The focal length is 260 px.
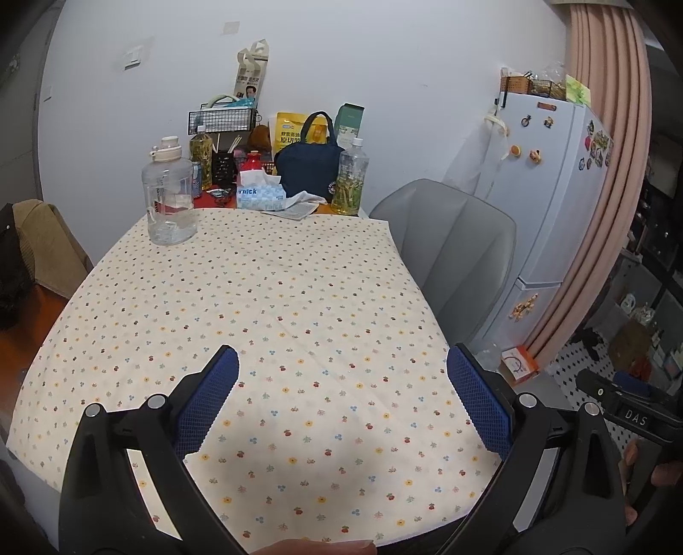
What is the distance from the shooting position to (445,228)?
74.6cm

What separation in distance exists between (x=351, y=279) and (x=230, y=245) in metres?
0.26

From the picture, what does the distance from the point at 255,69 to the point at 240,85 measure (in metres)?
0.09

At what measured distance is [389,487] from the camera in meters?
0.19

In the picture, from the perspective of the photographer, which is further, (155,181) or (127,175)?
(127,175)

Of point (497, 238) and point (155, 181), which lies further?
point (497, 238)

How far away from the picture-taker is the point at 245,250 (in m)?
0.51

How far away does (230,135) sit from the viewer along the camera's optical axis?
0.83 meters

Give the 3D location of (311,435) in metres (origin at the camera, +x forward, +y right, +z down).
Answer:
(0.236, -0.031, 0.169)

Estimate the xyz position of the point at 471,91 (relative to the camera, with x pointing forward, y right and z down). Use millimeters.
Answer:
(946, 642, -900)

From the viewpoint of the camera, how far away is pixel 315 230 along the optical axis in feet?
2.11

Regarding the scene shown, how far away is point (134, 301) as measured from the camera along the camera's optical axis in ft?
1.08

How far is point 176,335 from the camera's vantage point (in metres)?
0.30

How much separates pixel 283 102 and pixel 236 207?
578mm

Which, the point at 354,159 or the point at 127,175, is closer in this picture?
the point at 354,159

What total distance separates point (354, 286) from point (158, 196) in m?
0.44

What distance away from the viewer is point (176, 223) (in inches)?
18.58

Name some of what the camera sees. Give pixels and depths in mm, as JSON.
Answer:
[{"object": "bag", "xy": [309, 169], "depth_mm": 758}, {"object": "tissue box", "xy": [260, 194], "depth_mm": 667}, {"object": "pouch", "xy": [292, 130], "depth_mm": 829}, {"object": "tablecloth", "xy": [264, 299], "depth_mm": 402}, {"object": "jug", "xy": [169, 199], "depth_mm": 440}]
